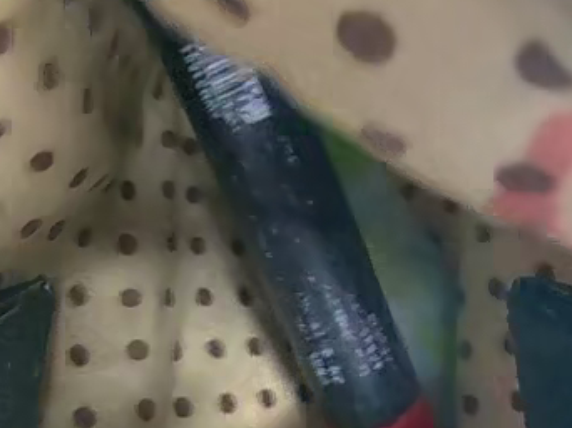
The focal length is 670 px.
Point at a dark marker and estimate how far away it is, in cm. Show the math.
Pixel: (278, 243)
Opposite edges: (261, 284), (361, 238)
Apparent size = sqrt((361 - 261)^2 + (284 - 238)^2) = 110 px
Physical size ≈ 1.9 cm
Distance from the camera = focal length * physical size / apparent size = 670 * 1.9 / 110 = 11.6 cm
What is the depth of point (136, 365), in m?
0.113
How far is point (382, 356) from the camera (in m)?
0.113
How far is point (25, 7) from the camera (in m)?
0.075
